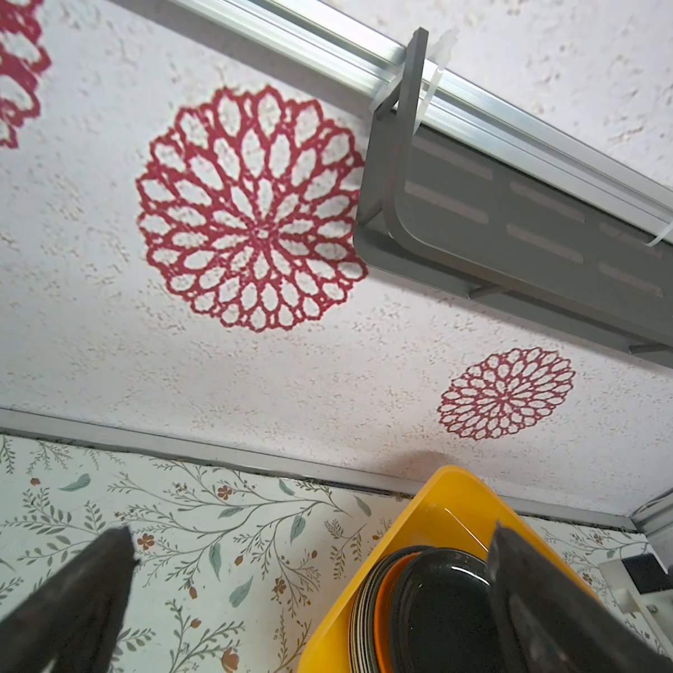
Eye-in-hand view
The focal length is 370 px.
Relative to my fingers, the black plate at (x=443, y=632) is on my right.
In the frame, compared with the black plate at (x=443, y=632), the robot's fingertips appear higher.
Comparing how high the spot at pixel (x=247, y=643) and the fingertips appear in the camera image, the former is lower.
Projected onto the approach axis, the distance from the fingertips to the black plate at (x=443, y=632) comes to 5.5 in.
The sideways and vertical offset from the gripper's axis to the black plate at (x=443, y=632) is 5.2 in right and 12.3 in down.
